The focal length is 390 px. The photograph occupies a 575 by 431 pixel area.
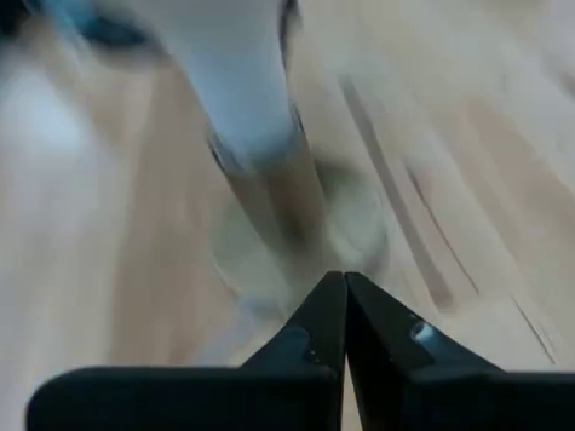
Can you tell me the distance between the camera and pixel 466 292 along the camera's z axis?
0.178 metres

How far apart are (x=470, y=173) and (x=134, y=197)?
21.8cm

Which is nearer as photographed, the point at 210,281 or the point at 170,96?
the point at 210,281

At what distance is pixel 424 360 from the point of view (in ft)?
0.195

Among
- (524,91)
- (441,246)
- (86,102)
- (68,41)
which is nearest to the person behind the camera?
(441,246)

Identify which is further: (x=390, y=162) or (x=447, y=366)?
(x=390, y=162)

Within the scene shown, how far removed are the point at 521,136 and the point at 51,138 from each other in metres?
0.373

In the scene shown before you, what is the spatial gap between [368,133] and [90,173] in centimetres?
21.4

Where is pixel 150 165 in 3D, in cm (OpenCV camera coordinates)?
(-10.1, -3.7, 29.8)

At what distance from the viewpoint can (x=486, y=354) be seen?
0.525ft

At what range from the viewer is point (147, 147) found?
12.34 inches

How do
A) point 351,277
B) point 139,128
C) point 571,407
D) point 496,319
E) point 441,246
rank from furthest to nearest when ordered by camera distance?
point 139,128, point 441,246, point 496,319, point 351,277, point 571,407

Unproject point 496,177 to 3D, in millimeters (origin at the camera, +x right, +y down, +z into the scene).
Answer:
(115, -21, 211)

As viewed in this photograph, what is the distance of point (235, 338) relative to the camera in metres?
0.195

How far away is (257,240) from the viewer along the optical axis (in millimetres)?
228

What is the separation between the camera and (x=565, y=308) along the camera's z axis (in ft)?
0.531

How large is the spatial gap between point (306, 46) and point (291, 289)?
9.22 inches

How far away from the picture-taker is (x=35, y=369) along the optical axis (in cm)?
21.5

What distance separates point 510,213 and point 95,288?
0.775 feet

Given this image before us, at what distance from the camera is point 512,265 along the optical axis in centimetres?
17.9

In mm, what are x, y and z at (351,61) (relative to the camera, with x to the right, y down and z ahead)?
(52, -123, 312)

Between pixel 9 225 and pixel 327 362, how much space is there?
0.318 m

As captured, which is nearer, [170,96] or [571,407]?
[571,407]
